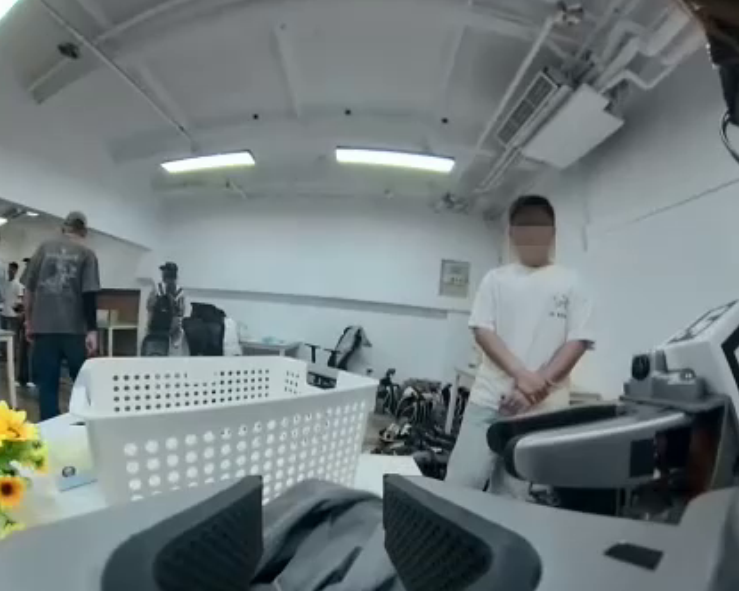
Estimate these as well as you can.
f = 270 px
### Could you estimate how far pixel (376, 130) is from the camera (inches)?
128 in

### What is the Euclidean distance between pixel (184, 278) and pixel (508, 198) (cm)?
559 cm

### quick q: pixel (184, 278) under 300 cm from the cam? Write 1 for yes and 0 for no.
0

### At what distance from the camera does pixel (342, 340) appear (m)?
4.09 m

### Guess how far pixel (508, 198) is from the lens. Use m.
4.06 m

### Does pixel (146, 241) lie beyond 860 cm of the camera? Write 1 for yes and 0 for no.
0

